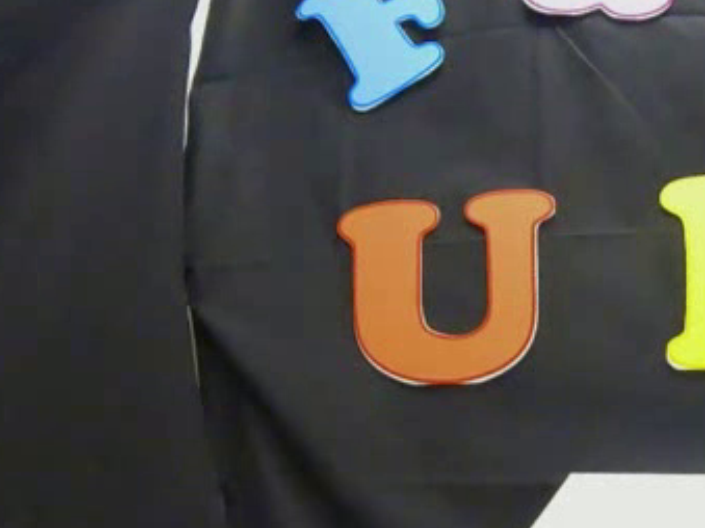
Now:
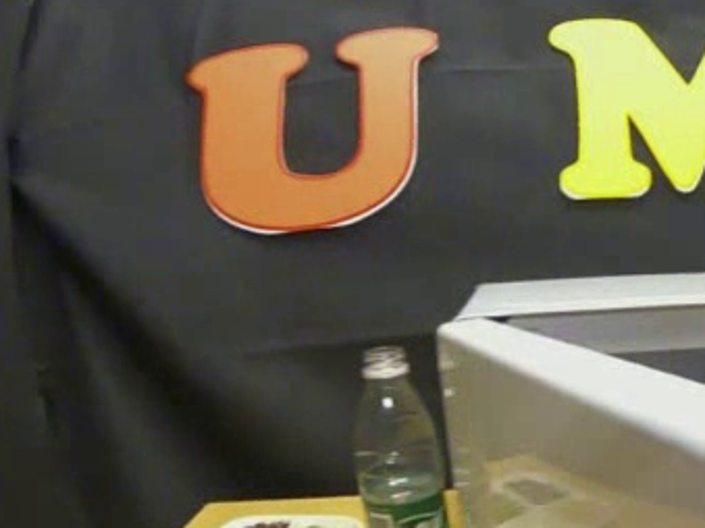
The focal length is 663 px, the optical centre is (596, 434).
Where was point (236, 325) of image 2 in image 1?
[384, 459]
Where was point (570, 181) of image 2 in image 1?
[676, 352]
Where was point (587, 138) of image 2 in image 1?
[693, 307]
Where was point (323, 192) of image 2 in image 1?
[458, 350]
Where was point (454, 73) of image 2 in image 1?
[572, 238]
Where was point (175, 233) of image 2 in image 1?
[335, 373]
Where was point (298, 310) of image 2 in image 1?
[440, 452]
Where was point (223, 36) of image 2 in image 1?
[365, 182]
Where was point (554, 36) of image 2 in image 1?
[664, 196]
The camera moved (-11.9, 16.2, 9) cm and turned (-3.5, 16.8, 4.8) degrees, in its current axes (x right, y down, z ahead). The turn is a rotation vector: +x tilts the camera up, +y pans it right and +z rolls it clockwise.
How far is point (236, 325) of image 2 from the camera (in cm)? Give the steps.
In image 1: (384, 459)
Lens distortion: too large to triangulate
Estimated depth ≈ 66.1 cm
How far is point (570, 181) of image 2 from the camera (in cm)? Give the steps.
In image 1: (676, 352)
Lens distortion: too large to triangulate
Estimated depth ≈ 72.6 cm
